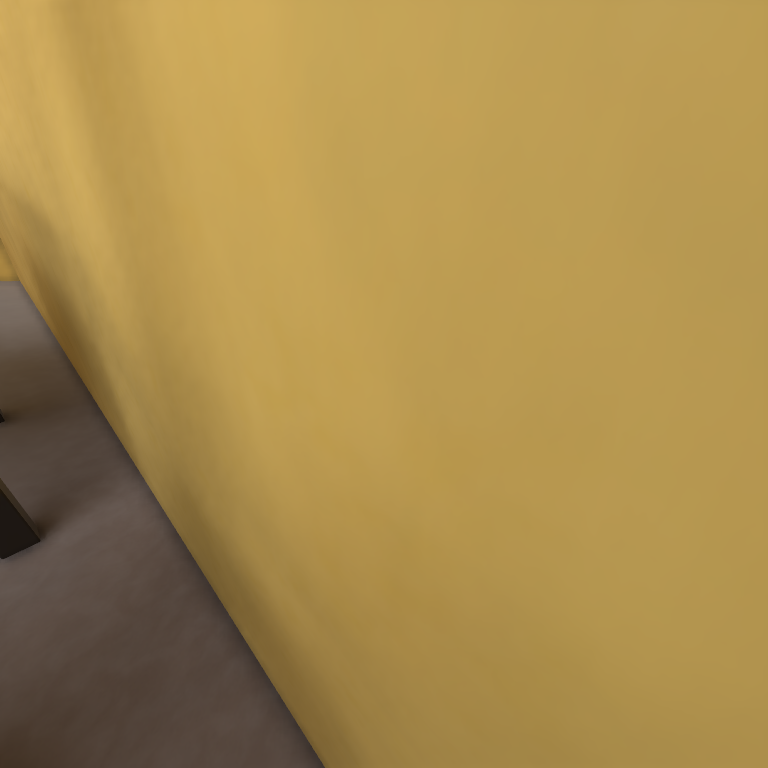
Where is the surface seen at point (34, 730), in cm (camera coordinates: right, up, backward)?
(-58.8, -58.3, -46.0)

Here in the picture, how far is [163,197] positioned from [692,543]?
0.333 meters

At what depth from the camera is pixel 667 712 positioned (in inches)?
3.63

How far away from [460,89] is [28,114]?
2.128 ft

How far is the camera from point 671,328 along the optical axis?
65mm

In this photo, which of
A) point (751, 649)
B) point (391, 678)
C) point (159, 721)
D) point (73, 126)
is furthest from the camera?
point (159, 721)

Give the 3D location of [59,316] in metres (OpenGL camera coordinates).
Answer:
(-1.123, 0.234, -0.947)

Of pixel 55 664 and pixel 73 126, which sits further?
pixel 55 664

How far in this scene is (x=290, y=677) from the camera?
436mm

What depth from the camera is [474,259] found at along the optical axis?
86 millimetres

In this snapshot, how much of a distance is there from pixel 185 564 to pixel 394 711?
72.1 centimetres

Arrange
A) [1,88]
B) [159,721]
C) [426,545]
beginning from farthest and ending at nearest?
[159,721]
[1,88]
[426,545]

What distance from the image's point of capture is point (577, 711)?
0.377 ft

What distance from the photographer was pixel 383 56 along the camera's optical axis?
85 millimetres

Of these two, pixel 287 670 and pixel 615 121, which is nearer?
pixel 615 121

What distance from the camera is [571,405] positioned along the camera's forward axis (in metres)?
0.082

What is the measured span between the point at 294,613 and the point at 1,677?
675 mm

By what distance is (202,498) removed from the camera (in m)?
0.433

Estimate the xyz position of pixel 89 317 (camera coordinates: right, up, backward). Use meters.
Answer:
(-0.613, 0.138, -0.569)

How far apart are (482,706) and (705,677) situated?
0.124m

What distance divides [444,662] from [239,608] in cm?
55.1

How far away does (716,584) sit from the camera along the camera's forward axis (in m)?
0.074

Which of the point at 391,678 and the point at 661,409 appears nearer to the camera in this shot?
the point at 661,409
